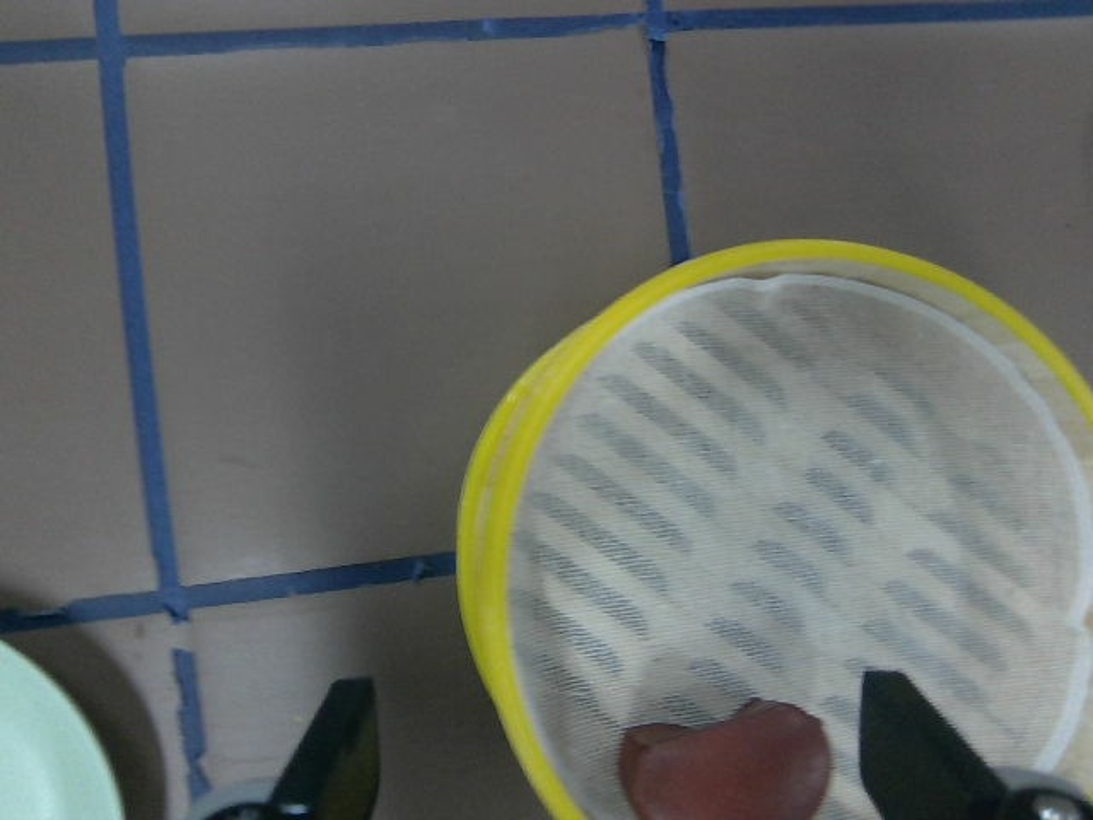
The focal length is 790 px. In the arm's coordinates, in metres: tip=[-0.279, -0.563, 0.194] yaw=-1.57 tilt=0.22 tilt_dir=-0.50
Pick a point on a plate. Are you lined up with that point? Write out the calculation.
Plate: pixel (55, 769)
Going straight down, the gripper lands at: (558, 610)
Offset right in the picture ~ -0.203 m
Offset up in the picture ~ -0.073 m
Picture right, in the arm's axes = (cos(yaw), sin(yaw)) = (cos(-1.57), sin(-1.57)) = (0.001, -1.000)
Picture up, in the arm's axes = (-sin(yaw), cos(yaw)) = (1.000, 0.001)
Move = offset right * picture right + offset up * picture up = -0.203 * (0.001, -1.000) + (-0.073) * (1.000, 0.001) = (-0.073, 0.203) m
New position = tip + move = (-0.279, -0.563) + (-0.073, 0.203) = (-0.352, -0.360) m
Length of the move = sqrt((-0.073)**2 + 0.203**2) = 0.216 m
Lined up (within 0.02 m)? 0.216 >= 0.02, so no
